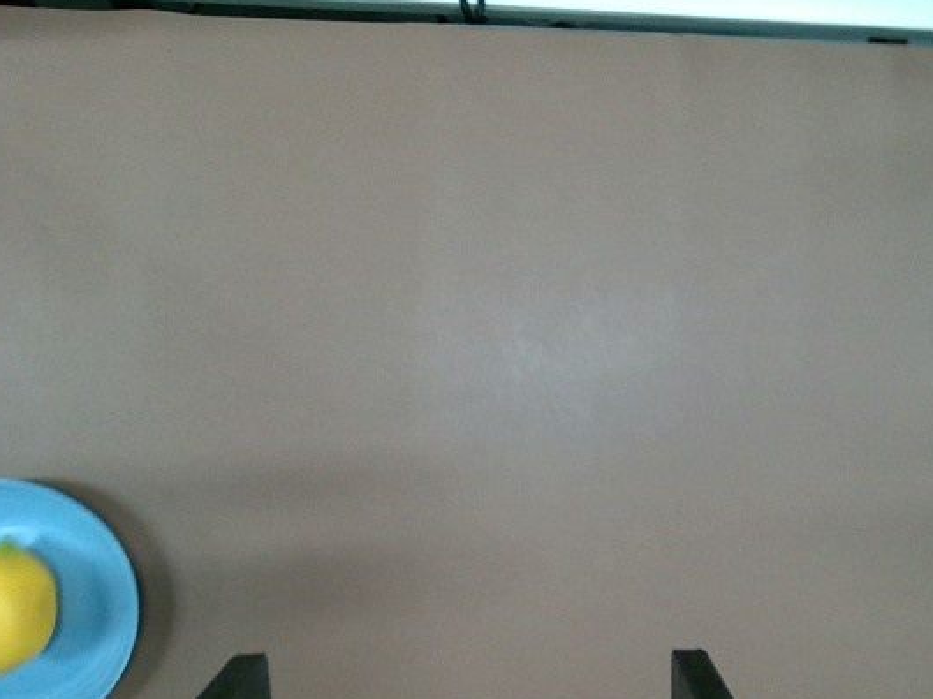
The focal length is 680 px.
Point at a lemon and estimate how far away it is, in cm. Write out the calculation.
Location: (2, 608)
Endpoints: (5, 541), (5, 673)
Apparent size = 673 - 541 = 132 px
Physical size ~ 9.1 cm
Distance from the camera = focal length * physical size / apparent size = 680 * 9.1 / 132 = 46.9 cm
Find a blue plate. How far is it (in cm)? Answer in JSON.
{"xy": [101, 648], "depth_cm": 51.3}
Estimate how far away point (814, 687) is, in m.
0.591
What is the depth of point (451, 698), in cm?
56.0
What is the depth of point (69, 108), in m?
0.525
